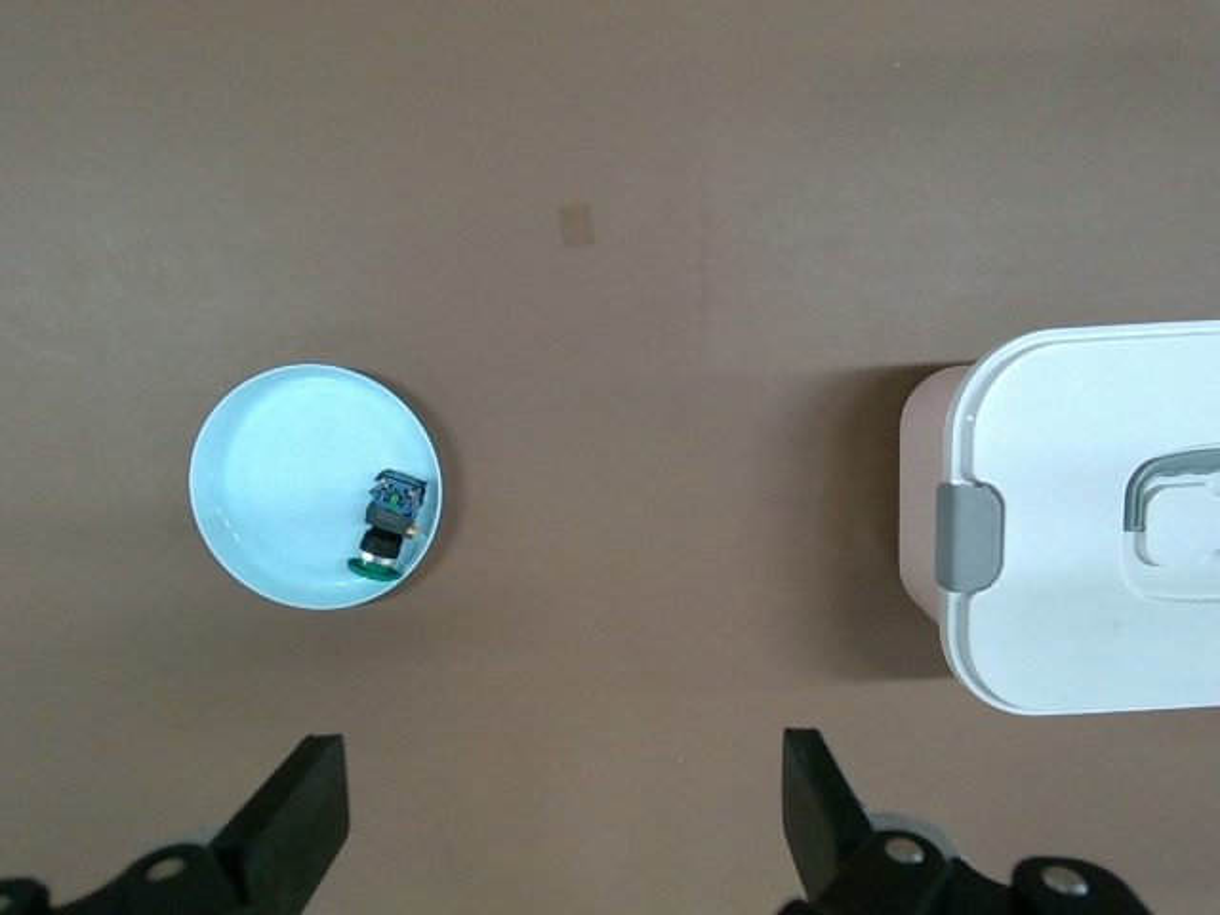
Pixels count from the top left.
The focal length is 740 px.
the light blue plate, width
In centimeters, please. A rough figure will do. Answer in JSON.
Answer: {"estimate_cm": 18}
